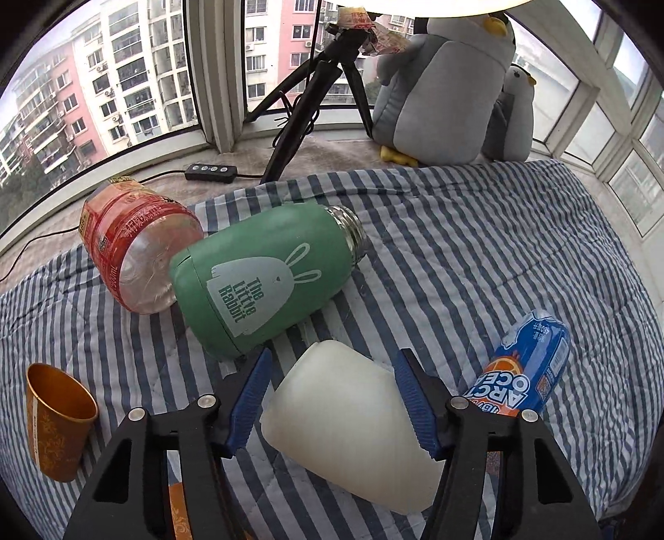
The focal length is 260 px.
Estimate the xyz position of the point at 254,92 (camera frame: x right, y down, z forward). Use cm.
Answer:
(-10.9, -26.3, 26.7)

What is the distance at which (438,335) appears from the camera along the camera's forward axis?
7.65 inches

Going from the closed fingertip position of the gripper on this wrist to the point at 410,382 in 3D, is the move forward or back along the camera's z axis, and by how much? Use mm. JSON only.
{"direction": "back", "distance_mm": 36}

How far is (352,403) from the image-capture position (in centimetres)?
10.3

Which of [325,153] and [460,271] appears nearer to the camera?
[460,271]

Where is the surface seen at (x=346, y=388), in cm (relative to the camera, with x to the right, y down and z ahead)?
(0.6, 4.6, 10.7)

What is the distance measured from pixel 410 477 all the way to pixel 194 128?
0.45 metres

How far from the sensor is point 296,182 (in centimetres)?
24.6

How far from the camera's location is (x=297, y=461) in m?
0.10

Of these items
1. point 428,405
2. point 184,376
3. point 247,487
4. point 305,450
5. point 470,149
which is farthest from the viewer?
point 470,149

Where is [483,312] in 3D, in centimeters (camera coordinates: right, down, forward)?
(14.0, 2.8, 20.9)

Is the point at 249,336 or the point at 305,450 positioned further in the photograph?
the point at 249,336

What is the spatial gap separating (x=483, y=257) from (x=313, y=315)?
19.1 centimetres

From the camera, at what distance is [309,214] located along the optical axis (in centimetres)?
15.3

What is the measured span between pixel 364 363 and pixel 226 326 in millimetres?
73

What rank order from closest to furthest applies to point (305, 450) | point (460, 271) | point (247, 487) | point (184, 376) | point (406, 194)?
1. point (305, 450)
2. point (247, 487)
3. point (184, 376)
4. point (460, 271)
5. point (406, 194)

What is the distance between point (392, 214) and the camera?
249 millimetres

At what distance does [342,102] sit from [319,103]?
0.17 meters

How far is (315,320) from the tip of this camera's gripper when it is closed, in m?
0.06

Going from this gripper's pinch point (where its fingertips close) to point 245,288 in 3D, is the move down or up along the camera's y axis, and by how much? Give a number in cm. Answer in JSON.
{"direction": "up", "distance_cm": 3.2}

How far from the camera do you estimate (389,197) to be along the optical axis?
0.26m

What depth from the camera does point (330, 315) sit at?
0.19 meters

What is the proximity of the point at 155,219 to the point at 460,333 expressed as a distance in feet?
0.80

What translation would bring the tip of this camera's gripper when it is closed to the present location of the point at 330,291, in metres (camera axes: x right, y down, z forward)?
(-0.002, -0.030, 0.029)

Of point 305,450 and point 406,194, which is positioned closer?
point 305,450

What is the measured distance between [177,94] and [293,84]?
18.6 cm

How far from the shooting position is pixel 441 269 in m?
0.23
